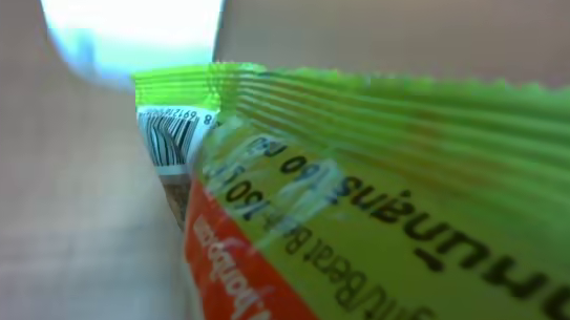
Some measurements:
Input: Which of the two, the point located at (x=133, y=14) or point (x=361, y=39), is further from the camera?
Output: point (x=361, y=39)
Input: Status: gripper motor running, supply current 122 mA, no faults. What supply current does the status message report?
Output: 122 mA
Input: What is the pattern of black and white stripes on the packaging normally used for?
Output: It is a barcode, which is scanned to identify a product, for example at a shop checkout.
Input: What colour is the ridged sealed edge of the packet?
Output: Bright lime green
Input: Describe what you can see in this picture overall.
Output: A shiny packet with printed text, a red area and a barcode fills much of the view, seen upside down and very close up. Behind it is a blurry, plain brownish-grey surface. A pale, bright shape shows at the top left.
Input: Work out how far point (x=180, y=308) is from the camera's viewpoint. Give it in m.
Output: 0.192 m
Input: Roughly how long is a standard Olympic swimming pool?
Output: An Olympic swimming pool is 50 metres long.
